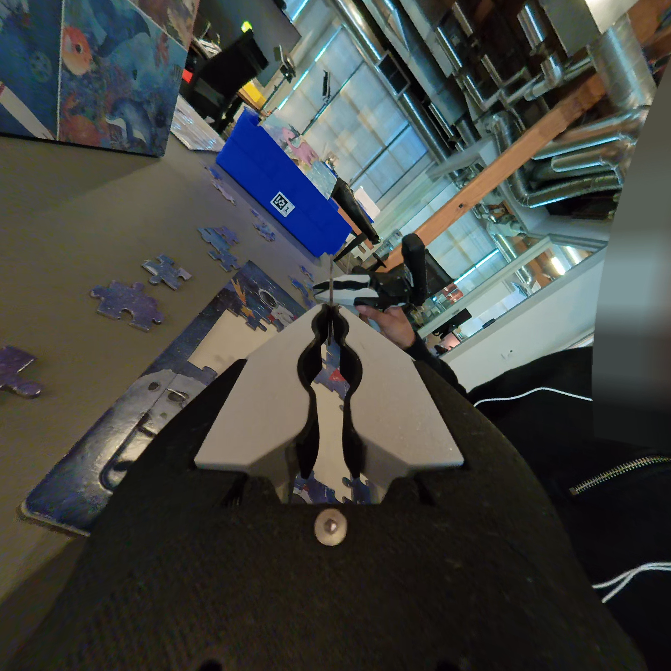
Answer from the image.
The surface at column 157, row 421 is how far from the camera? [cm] I'd say 14.2 centimeters.
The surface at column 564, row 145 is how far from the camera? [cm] I'd say 241.3 centimeters.
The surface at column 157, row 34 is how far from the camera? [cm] I'd say 25.6 centimeters.
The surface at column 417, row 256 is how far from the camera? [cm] I'd say 42.3 centimeters.
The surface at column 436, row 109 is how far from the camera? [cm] I'd say 434.4 centimeters.
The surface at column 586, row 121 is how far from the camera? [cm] I'd say 259.1 centimeters.
